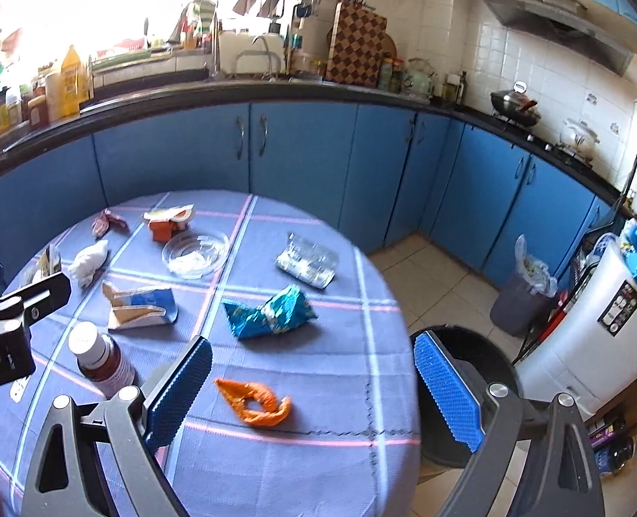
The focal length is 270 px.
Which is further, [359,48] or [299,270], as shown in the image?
[359,48]

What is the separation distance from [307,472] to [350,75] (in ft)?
4.638

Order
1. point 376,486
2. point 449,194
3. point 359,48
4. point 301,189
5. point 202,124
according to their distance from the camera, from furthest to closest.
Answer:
point 449,194, point 359,48, point 301,189, point 202,124, point 376,486

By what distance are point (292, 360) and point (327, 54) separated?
52.14 inches

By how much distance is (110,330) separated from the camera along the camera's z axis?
0.716ft

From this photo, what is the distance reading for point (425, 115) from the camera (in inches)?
39.32

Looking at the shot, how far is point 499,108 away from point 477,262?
88.8cm

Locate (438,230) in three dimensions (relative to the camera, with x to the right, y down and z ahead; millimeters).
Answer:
(699, -165, 1470)

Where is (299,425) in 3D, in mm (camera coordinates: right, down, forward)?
(-15, 132, 186)

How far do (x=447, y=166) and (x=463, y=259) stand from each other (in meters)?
0.523

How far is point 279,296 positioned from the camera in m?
0.257

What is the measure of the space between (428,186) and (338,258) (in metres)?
1.236

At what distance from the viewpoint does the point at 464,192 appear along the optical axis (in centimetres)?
124.9

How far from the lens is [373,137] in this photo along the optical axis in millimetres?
894

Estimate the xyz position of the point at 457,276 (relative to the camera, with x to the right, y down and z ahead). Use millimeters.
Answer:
(757, 95, 1342)

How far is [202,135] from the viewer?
53.4cm

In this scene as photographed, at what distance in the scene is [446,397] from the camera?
0.078 metres

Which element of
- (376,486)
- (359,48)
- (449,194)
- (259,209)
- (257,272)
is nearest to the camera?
(376,486)

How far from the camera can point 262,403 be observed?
0.186 m

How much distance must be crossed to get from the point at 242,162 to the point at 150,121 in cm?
26.6

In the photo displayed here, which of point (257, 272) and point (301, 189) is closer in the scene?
point (257, 272)

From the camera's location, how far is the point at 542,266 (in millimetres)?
968

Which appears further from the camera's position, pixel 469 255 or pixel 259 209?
pixel 469 255
